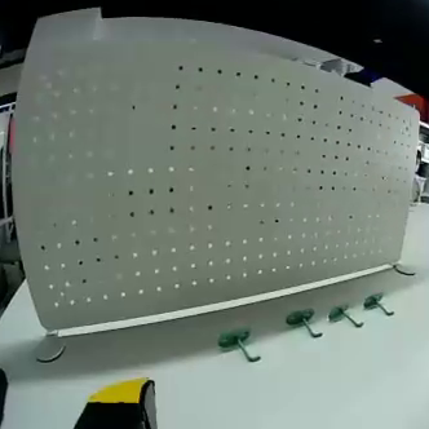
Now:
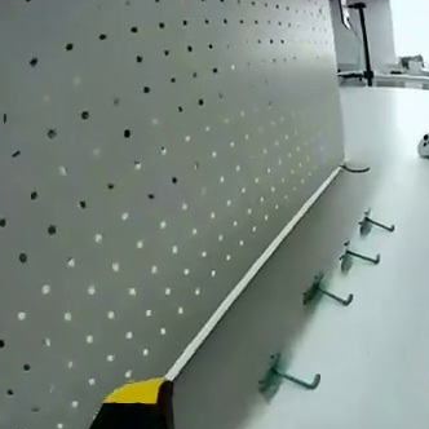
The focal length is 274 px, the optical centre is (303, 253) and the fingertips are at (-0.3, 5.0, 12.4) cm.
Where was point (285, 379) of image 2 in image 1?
[240, 349]
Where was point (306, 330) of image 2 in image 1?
[276, 335]
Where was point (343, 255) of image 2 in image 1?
[334, 310]
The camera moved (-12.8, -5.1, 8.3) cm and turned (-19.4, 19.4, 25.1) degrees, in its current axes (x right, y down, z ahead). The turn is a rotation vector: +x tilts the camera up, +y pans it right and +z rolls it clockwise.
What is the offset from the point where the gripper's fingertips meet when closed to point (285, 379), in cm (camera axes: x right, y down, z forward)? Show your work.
Match in image 1: (240, 349)
Lens distortion: large, but it mostly cancels out here
With the camera's turn undone = (240, 349) rotated by (19.4, -19.4, -25.1) degrees = (173, 299)
Shift in x = 173 − 285 = -112 px
Pixels from centre = 173 − 303 = -130 px
Depth = (focal length × move right − pixels from centre × move ahead) ÷ shift = (274 × (-12.8) − (-130) × 8.3) ÷ (-112) = (-3507.2 − (-1079)) ÷ (-112) = -2428.2 ÷ (-112) = 21.7 cm
Right of the camera ≈ -1.5 cm
Down from the camera ≈ 10.8 cm
Offset = (right, down, depth) − fingertips = (-1.5, 10.8, 21.7) − (-0.3, 5.0, 12.4) = (-1.2, 5.8, 9.3) cm
Between the fingers? no
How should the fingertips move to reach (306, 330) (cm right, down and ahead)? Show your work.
Match in image 1: (276, 335)
Lens distortion: small
With the camera's turn undone = (276, 335) rotated by (19.4, -19.4, -25.1) degrees = (201, 269)
Shift in x = 201 − 306 = -105 px
Pixels from centre = 201 − 303 = -102 px
Depth = (focal length × move right − pixels from centre × move ahead) ÷ shift = (274 × (-12.8) − (-102) × 8.3) ÷ (-105) = (-3507.2 − (-846.6)) ÷ (-105) = -2660.6 ÷ (-105) = 25.3 cm
Right of the camera ≈ 0.3 cm
Down from the camera ≈ 7.3 cm
Offset = (right, down, depth) − fingertips = (0.3, 7.3, 25.3) − (-0.3, 5.0, 12.4) = (0.6, 2.3, 12.9) cm
Between the fingers? no
